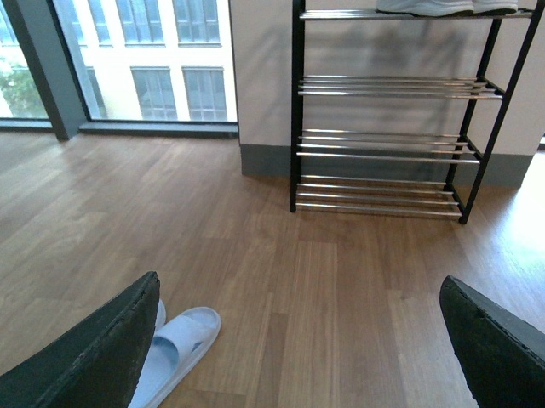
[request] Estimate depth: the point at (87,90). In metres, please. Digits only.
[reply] 1.726
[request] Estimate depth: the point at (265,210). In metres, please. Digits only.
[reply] 1.063
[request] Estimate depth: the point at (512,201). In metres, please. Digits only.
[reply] 1.056
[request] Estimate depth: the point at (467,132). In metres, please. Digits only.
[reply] 1.010
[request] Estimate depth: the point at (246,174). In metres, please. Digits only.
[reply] 1.203
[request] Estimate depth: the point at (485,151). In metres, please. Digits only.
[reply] 0.857
